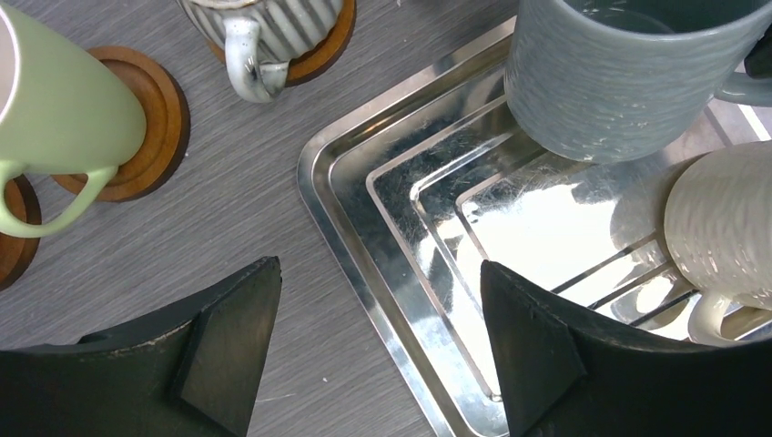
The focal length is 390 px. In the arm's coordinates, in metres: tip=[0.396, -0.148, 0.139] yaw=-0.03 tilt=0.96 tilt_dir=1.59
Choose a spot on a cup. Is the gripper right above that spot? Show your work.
Cup: at (620, 66)
Going straight down, the gripper lands at: (394, 261)
Offset right in the image ≈ 0.090 m
Offset up in the image ≈ 0.075 m
Image right, in the arm's axes = (cos(yaw), sin(yaw)) = (cos(-0.03), sin(-0.03)) = (1.000, -0.030)
Image up, in the arm's axes = (-sin(yaw), cos(yaw)) = (0.030, 1.000)
Move = offset right × image right + offset up × image up = 0.090 × (1.000, -0.030) + 0.075 × (0.030, 1.000) = (0.092, 0.072) m
Goal = tip + move = (0.396, -0.148) + (0.092, 0.072) = (0.488, -0.076) m
Distance to move = √(0.092² + 0.072²) = 0.117 m
Lined up (within 0.02 m)? 0.117 ≥ 0.02, so no
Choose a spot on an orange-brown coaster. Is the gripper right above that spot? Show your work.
Orange-brown coaster: at (148, 168)
Going straight down, the gripper lands at: (394, 261)
Offset right in the image ≈ -0.169 m
Offset up in the image ≈ 0.063 m
Image right, in the arm's axes = (cos(yaw), sin(yaw)) = (cos(-0.03), sin(-0.03)) = (1.000, -0.030)
Image up, in the arm's axes = (-sin(yaw), cos(yaw)) = (0.030, 1.000)
Move = offset right × image right + offset up × image up = -0.169 × (1.000, -0.030) + 0.063 × (0.030, 1.000) = (-0.167, 0.068) m
Goal = tip + move = (0.396, -0.148) + (-0.167, 0.068) = (0.229, -0.080) m
Distance to move = √((-0.167)² + 0.068²) = 0.180 m
Lined up (within 0.02 m)? 0.180 ≥ 0.02, so no
